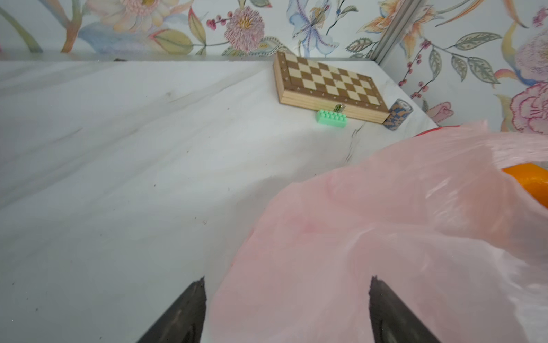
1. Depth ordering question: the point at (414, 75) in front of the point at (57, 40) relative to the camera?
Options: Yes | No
No
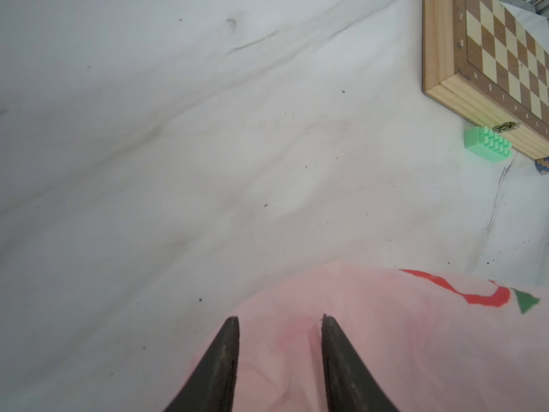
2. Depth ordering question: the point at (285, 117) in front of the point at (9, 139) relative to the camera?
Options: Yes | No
No
